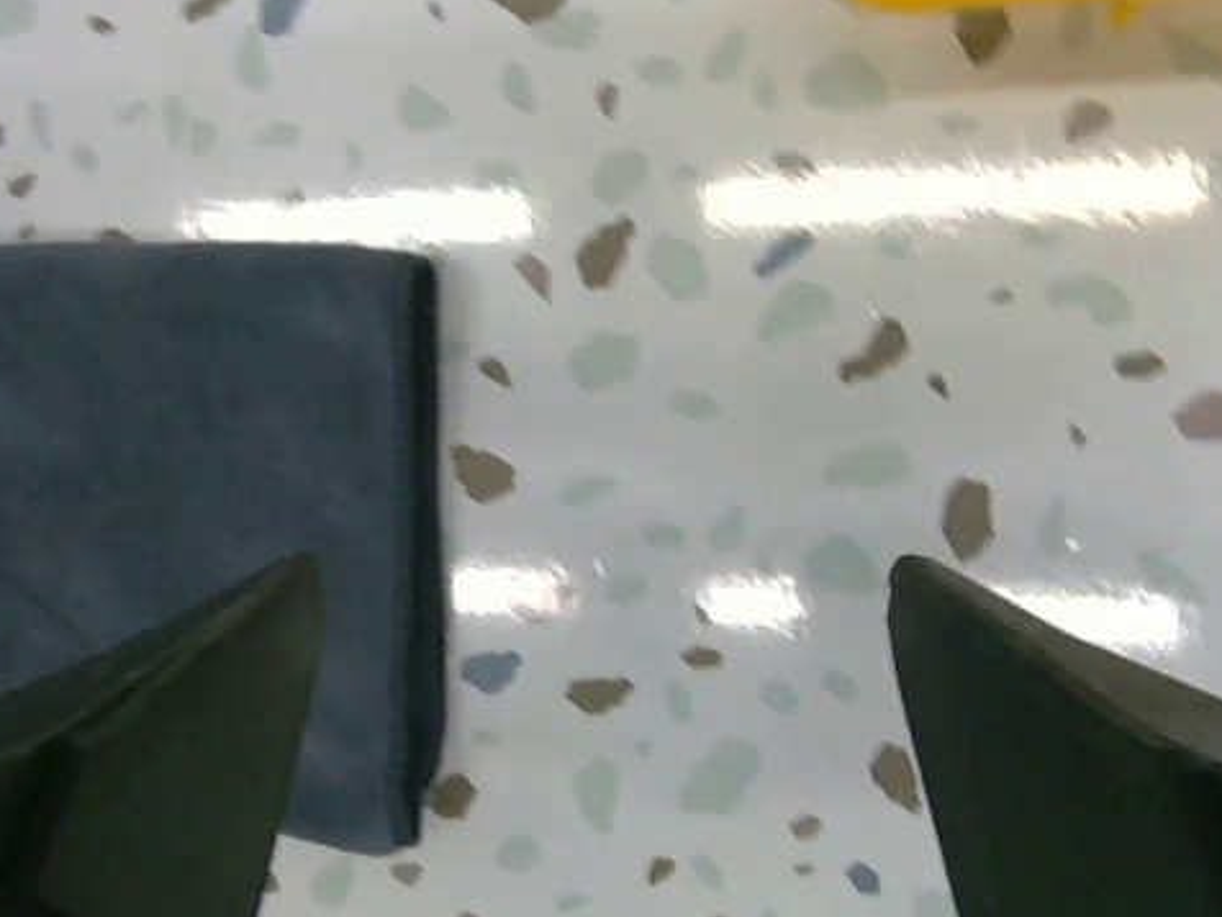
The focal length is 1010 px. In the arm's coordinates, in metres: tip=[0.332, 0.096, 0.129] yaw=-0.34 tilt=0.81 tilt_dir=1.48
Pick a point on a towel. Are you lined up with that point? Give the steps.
Towel: at (42, 445)
Going straight down, the gripper lands at: (723, 483)
Error right in the picture ≈ -0.212 m
Error up in the picture ≈ 0.006 m
Picture right, in the arm's axes = (cos(yaw), sin(yaw)) = (cos(-0.34), sin(-0.34)) = (0.943, -0.333)
Picture up, in the arm's axes = (-sin(yaw), cos(yaw)) = (0.333, 0.943)
Move = error right × picture right + error up × picture up = -0.212 × (0.943, -0.333) + 0.006 × (0.333, 0.943) = (-0.198, 0.076) m
Goal = tip + move = (0.332, 0.096) + (-0.198, 0.076) = (0.134, 0.172) m
Distance to move = √((-0.198)² + 0.076²) = 0.212 m
Lined up (within 0.02 m)? 0.212 ≥ 0.02, so no
